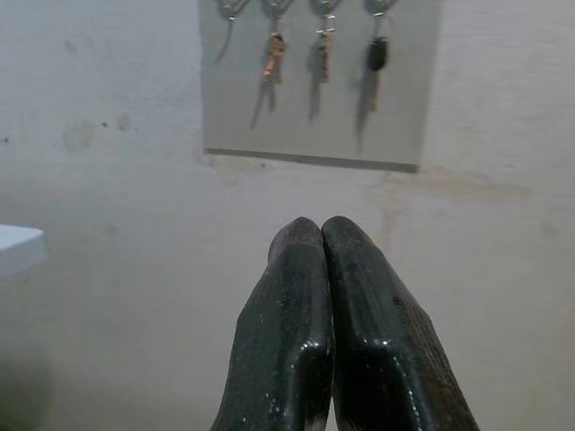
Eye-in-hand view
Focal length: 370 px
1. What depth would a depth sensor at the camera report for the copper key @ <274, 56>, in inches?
Around 17.6 inches.
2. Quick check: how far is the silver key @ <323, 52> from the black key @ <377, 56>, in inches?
approx 2.4 inches
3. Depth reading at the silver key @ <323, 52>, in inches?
16.4 inches.
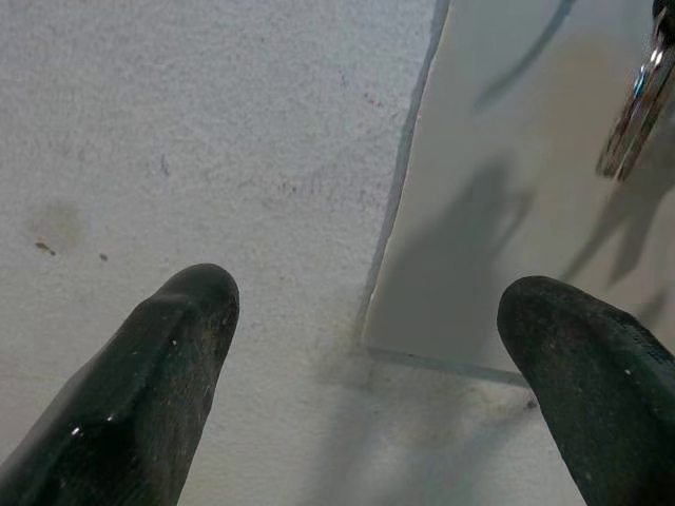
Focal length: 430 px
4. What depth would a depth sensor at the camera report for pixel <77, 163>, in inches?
Around 7.1 inches.
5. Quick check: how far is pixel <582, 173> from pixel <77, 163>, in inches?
approx 8.2 inches
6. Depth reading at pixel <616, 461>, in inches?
2.6 inches.
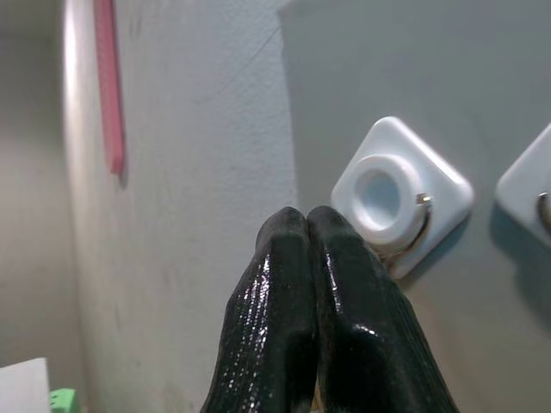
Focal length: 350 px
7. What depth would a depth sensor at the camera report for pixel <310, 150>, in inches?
Around 5.5 inches.
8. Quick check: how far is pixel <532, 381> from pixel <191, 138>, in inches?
approx 9.5 inches
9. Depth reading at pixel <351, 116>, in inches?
4.7 inches.
